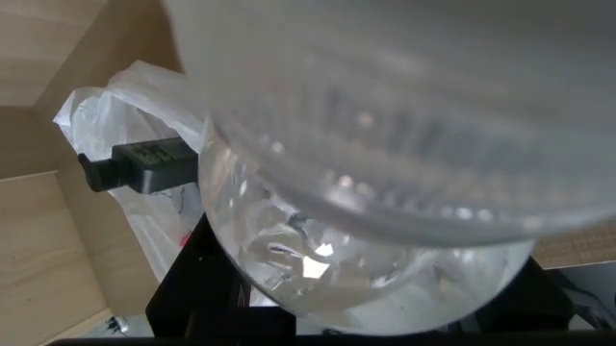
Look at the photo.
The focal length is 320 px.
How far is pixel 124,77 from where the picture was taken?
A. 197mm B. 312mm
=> B
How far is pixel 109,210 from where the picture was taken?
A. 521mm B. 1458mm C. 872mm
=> A
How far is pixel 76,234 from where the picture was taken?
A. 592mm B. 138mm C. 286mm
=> A
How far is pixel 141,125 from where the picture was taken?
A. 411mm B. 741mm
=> A
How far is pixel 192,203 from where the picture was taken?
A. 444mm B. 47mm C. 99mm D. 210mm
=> A
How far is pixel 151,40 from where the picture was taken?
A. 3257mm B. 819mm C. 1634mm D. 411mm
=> D
